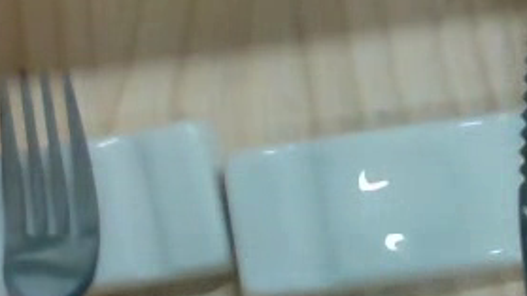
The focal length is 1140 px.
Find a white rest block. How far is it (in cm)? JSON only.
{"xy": [410, 204], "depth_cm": 32.9}
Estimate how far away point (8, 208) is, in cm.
33.0
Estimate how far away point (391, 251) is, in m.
0.329
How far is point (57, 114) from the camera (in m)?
0.351
